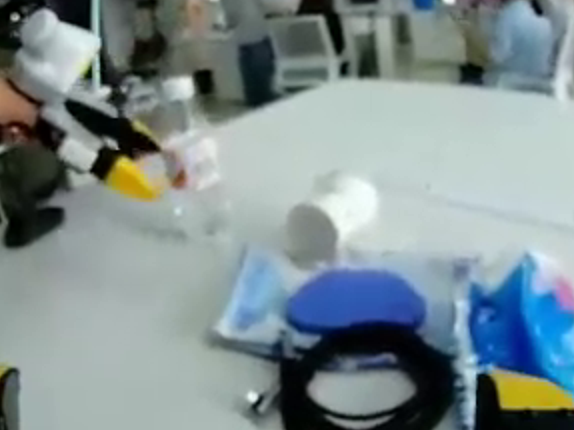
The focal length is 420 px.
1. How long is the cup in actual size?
99 millimetres.
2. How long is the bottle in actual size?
177 millimetres.
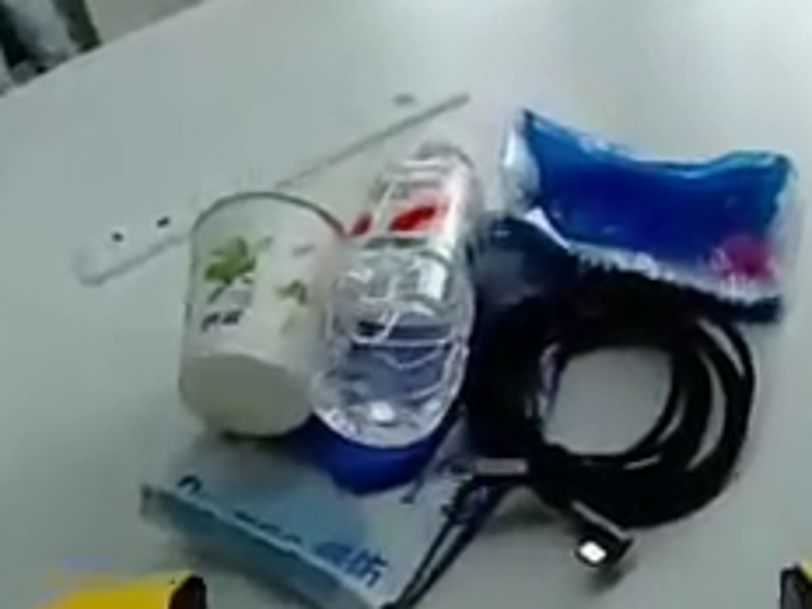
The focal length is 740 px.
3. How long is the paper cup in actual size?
98 millimetres.
